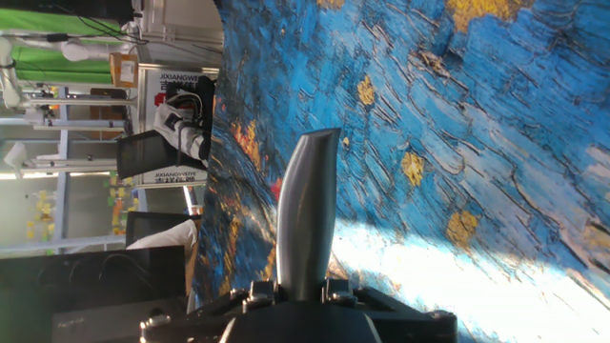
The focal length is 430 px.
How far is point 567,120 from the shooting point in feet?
0.620

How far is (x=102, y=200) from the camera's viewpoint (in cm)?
395.7

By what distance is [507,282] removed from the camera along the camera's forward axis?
21.8 centimetres

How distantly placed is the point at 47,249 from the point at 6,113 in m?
1.275

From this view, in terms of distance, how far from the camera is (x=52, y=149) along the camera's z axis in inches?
159.07

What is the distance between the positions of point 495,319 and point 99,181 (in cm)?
432.9

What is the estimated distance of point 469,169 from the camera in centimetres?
24.0

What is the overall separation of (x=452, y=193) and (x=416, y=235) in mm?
43

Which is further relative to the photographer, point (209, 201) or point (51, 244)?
point (51, 244)

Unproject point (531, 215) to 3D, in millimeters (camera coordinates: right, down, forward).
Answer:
(106, 23, 206)

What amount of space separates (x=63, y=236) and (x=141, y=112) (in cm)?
154.0

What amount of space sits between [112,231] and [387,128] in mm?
3999

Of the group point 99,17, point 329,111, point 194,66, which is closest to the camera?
point 329,111

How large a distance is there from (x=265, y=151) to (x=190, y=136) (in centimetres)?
227.8

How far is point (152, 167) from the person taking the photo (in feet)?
9.802

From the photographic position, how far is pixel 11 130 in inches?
154.72

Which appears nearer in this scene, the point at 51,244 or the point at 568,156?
the point at 568,156

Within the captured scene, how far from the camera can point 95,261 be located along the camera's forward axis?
3.976 ft

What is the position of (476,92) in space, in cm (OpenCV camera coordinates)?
(9.1, -4.1, 23.5)

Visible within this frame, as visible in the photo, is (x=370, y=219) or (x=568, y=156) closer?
(x=568, y=156)

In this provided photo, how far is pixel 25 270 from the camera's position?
1.131m

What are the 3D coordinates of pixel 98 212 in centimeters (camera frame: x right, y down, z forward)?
(-187.9, 40.7, 388.3)

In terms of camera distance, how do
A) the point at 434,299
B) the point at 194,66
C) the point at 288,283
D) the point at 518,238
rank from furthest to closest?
the point at 194,66 > the point at 434,299 > the point at 518,238 > the point at 288,283
